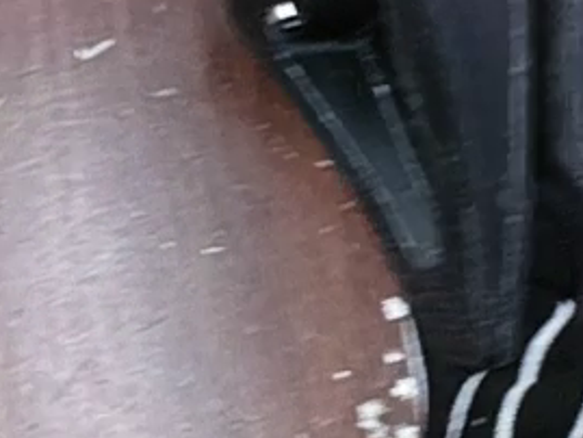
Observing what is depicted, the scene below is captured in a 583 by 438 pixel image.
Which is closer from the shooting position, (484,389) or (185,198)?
(484,389)

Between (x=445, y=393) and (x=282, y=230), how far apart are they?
4.5 cm

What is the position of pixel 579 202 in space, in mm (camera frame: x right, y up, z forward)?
(42, 2, 101)

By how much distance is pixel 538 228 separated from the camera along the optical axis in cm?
10.2

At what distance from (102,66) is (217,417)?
0.079 metres

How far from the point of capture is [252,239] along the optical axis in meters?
0.140

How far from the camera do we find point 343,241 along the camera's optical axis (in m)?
0.139

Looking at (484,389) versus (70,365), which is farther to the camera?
(70,365)

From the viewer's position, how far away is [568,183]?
10.0cm

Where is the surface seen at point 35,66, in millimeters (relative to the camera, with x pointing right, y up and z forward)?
(-59, 33, 159)

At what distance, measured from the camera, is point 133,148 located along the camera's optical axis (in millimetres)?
149

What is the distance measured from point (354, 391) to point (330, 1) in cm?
6.7

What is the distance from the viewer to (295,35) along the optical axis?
0.394 feet

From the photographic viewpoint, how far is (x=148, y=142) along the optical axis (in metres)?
0.149

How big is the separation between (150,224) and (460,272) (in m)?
0.067

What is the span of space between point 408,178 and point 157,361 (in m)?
0.057

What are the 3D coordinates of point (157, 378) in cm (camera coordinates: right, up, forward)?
(-2.5, -2.9, 13.1)

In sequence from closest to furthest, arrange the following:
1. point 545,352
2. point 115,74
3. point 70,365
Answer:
point 545,352 < point 70,365 < point 115,74

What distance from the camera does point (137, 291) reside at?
0.138m

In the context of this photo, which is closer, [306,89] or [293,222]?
[306,89]

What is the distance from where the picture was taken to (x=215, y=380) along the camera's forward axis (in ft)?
0.428

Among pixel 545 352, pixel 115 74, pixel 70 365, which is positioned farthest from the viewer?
pixel 115 74
